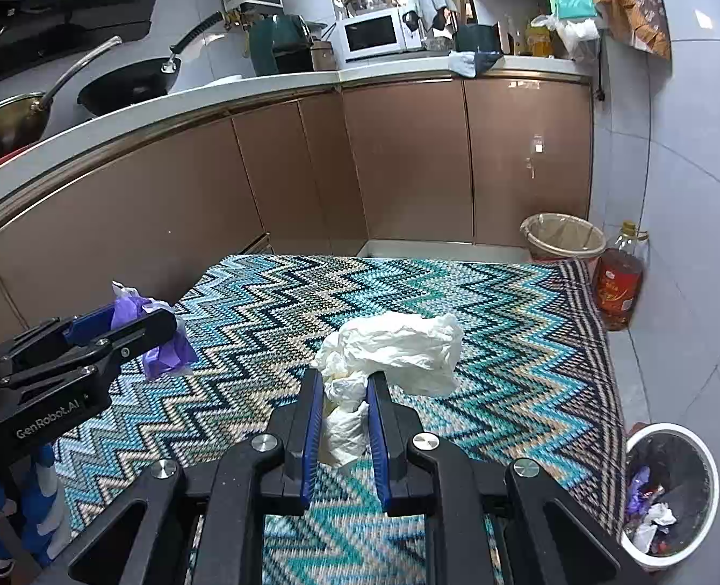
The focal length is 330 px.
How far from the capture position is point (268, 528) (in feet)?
0.638

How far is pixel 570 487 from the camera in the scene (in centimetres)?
17.6

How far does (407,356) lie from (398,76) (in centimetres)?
114.5

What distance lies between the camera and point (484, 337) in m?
0.326

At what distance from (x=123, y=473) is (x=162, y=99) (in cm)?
58.4

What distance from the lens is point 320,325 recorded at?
38.7 cm

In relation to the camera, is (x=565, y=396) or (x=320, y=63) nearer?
(x=565, y=396)

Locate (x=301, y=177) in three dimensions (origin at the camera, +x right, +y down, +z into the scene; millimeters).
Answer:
(-167, -333, 904)

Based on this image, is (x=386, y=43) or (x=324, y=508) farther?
(x=386, y=43)

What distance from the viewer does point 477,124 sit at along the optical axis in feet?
3.169

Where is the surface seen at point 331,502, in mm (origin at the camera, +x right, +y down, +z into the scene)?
(-19, 157, 211)

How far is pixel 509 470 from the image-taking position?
0.208 feet

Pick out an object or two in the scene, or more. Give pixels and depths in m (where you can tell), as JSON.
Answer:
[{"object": "crumpled white tissue", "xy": [397, 345], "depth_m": 0.115}, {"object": "beige lined bin", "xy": [560, 235], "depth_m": 0.952}, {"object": "white trash bin", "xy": [670, 490]}, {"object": "cloth", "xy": [509, 329], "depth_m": 0.327}, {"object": "oil bottle", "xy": [616, 275], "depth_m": 0.768}, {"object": "purple bag", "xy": [173, 356], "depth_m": 0.163}]

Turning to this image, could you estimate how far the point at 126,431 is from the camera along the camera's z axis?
0.278 m

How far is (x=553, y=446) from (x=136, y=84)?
3.451 ft

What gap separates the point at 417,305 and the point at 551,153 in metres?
0.935

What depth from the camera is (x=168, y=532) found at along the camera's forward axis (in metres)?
0.044

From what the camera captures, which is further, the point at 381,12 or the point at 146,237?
the point at 381,12
